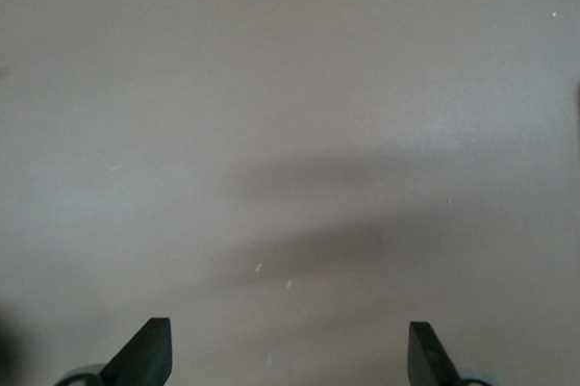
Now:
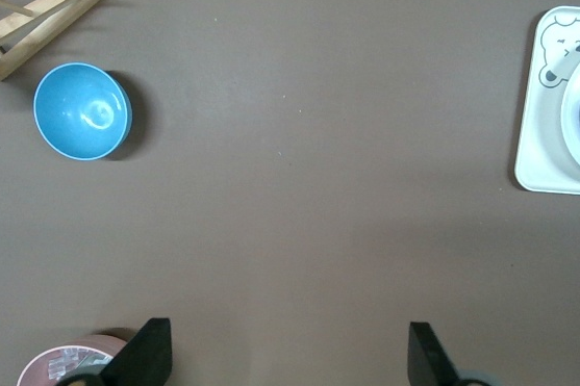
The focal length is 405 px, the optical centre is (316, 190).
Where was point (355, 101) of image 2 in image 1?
[372, 247]
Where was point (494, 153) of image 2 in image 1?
[575, 273]
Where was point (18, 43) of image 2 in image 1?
out of view
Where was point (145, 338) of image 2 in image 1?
on the gripper
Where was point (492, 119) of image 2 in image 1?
[562, 226]
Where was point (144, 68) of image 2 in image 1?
out of view
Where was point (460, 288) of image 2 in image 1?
out of view
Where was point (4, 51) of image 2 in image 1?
out of view
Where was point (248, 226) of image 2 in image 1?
out of view
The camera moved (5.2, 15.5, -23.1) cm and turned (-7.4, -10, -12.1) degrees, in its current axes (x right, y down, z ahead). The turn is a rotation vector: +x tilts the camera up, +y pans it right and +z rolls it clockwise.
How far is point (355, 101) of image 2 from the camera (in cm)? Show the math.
Match in image 1: (372, 247)
Lens distortion: small
Without the rotation = (372, 247) rotated by (7.4, 10, 12.1) degrees = (437, 214)
Shift in y = 214 - 101 = 113 px
Pixels from centre = 214 - 190 = 24 px
Depth = (focal length * move down - pixels from centre * move ahead) / shift = (405 * 15.5 - 24 * (-23.1)) / 113 = (6277.5 - (-554.4)) / 113 = 6831.9 / 113 = 60.5 cm
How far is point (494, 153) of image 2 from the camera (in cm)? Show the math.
Match in image 1: (575, 273)
Lens distortion: small
Without the rotation = (575, 273) rotated by (7.4, 10, 12.1) degrees = (656, 293)
Shift in x = 656 - 494 = 162 px
Pixels from centre = 656 - 316 = 340 px
Depth = (focal length * move right - pixels from centre * move ahead) / shift = (405 * 5.2 - 340 * (-23.1)) / 162 = (2106 - (-7854)) / 162 = 9960 / 162 = 61.5 cm
